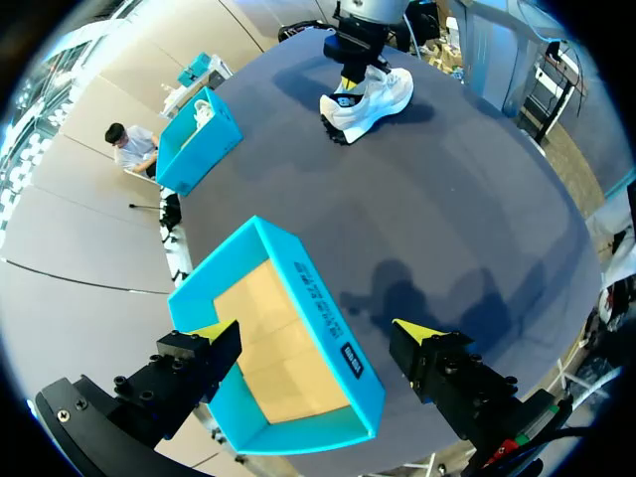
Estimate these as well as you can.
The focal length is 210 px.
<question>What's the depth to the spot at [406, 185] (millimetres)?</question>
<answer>378 mm</answer>
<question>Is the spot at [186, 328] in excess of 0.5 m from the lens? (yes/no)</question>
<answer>no</answer>
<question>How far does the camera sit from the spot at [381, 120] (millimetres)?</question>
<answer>429 mm</answer>
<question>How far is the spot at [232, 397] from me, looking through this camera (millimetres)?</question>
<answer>341 mm</answer>
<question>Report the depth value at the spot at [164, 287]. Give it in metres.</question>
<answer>1.448 m</answer>
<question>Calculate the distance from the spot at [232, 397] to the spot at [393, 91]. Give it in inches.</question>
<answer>30.7 in</answer>
